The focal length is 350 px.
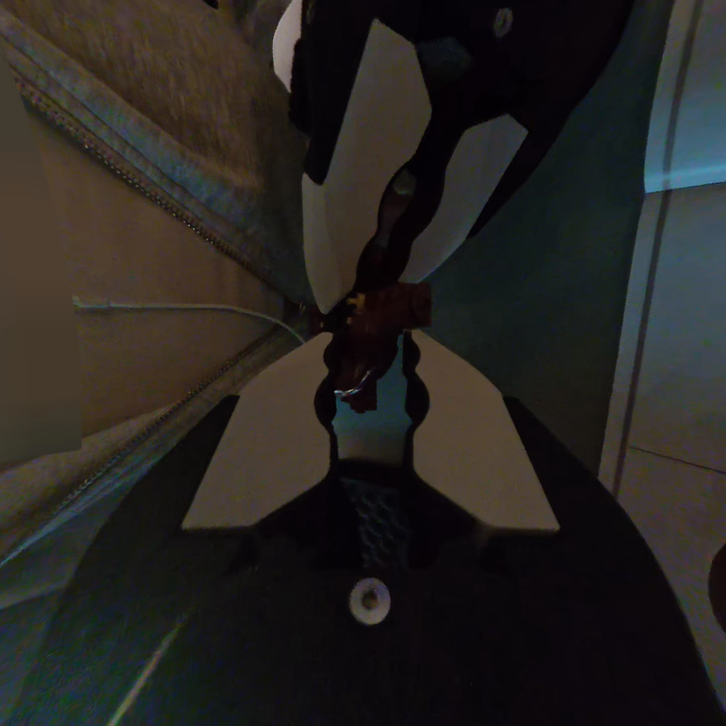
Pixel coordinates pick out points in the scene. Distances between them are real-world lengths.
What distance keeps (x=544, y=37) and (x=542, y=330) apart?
0.109m

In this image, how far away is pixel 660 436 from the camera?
13.5 centimetres

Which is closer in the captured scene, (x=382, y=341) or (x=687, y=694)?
(x=687, y=694)

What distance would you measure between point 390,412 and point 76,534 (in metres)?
0.190

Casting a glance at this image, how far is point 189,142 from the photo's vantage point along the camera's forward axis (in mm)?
162

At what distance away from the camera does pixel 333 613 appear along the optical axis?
0.048 metres

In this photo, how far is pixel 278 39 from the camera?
0.367 metres

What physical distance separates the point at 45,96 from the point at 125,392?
0.124 metres

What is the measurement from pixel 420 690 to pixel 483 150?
0.139 m

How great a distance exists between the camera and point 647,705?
3.9cm

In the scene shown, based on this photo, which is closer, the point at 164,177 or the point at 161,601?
the point at 161,601

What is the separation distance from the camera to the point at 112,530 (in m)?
0.063

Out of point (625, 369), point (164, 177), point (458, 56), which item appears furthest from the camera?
point (164, 177)

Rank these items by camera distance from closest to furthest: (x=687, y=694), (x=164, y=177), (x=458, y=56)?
1. (x=687, y=694)
2. (x=458, y=56)
3. (x=164, y=177)

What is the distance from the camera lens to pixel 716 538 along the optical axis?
0.126m

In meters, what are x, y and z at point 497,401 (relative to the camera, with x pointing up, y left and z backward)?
(-0.010, -0.036, -0.090)

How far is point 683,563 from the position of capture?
0.442 ft

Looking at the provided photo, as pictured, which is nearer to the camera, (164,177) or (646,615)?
(646,615)

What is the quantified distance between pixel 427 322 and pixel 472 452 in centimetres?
5.9

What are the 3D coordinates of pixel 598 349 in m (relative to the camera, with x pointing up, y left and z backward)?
(0.006, -0.104, -0.148)

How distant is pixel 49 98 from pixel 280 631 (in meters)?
0.198

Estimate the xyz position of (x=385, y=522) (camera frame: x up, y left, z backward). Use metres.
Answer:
(-0.115, -0.017, -0.249)

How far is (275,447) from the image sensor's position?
7.9 centimetres
